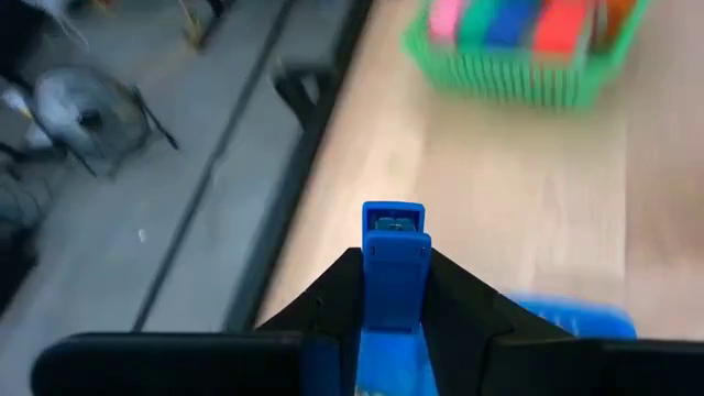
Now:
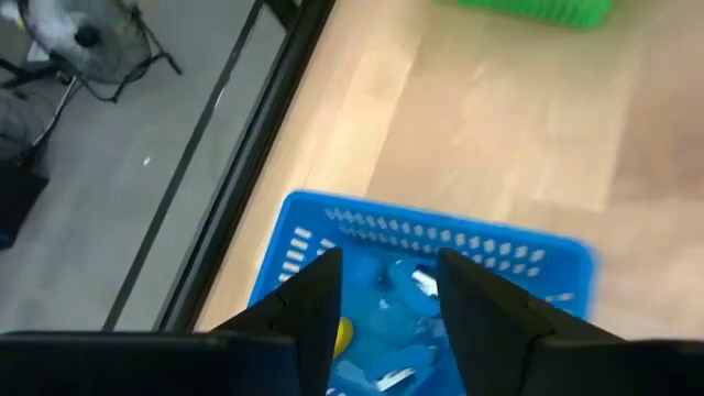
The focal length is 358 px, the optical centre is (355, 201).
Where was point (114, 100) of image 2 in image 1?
[111, 178]
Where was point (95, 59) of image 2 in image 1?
[94, 140]
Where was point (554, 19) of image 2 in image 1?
[547, 103]
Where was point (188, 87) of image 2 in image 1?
[185, 162]
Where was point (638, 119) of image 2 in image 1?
[637, 188]
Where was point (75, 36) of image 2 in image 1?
[77, 119]
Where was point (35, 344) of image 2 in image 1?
on the gripper
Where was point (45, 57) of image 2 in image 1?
[45, 140]
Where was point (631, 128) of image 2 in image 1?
[633, 196]
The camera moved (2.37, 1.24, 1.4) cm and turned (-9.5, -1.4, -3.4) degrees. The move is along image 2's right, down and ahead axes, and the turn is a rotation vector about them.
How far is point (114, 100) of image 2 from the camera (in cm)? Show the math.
Match in image 1: (111, 178)
Lens distortion: small
Without the rotation = (111, 178) rotated by (9.5, 1.4, 3.4) degrees = (121, 104)
Disparity in x = 121 - 114 = 7 px, too small to triangulate
Depth by eye ≈ 203.1 cm
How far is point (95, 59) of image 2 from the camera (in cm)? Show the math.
Match in image 1: (94, 140)
Lens distortion: small
Without the rotation = (94, 140) rotated by (9.5, 1.4, 3.4) degrees = (101, 62)
Disparity in x = 101 - 95 = 6 px, too small to triangulate
Depth by eye ≈ 178.3 cm
